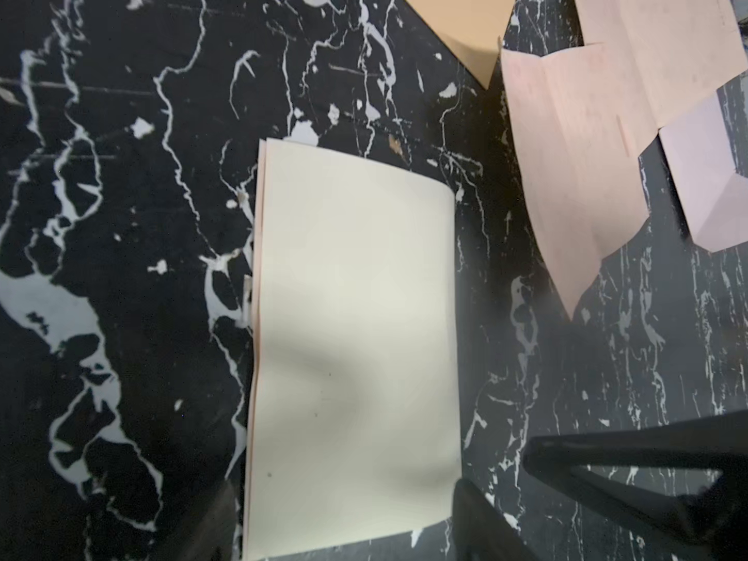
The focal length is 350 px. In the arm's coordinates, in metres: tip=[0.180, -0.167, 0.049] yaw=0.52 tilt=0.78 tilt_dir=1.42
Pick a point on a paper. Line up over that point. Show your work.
Paper: at (353, 469)
Spot straight below the gripper: (293, 461)
Error right in the picture ≈ 0.026 m
Error up in the picture ≈ -0.007 m
Picture right, in the arm's axes = (cos(yaw), sin(yaw)) = (cos(0.52), sin(0.52)) = (0.868, 0.497)
Picture up, in the arm's axes = (-sin(yaw), cos(yaw)) = (-0.497, 0.868)
Move = error right · picture right + error up · picture up = 0.026 · (0.868, 0.497) + (-0.007) · (-0.497, 0.868) = (0.026, 0.007) m
Target = tip + move = (0.180, -0.167) + (0.026, 0.007) = (0.206, -0.160) m
Distance to move = √(0.026² + 0.007²) = 0.027 m
Lined up to begin with (within 0.02 m)? 0.027 ≥ 0.02, so no
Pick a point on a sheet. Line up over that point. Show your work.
Sheet: at (581, 179)
Spot straight below the gripper: (293, 461)
Error right in the picture ≈ 0.215 m
Error up in the picture ≈ 0.148 m
Picture right, in the arm's axes = (cos(yaw), sin(yaw)) = (cos(0.52), sin(0.52)) = (0.868, 0.497)
Picture up, in the arm's axes = (-sin(yaw), cos(yaw)) = (-0.497, 0.868)
Move = error right · picture right + error up · picture up = 0.215 · (0.868, 0.497) + 0.148 · (-0.497, 0.868) = (0.113, 0.235) m
Target = tip + move = (0.180, -0.167) + (0.113, 0.235) = (0.293, 0.068) m
Distance to move = √(0.113² + 0.235²) = 0.261 m
Lined up to begin with (within 0.02 m)? 0.261 ≥ 0.02, so no
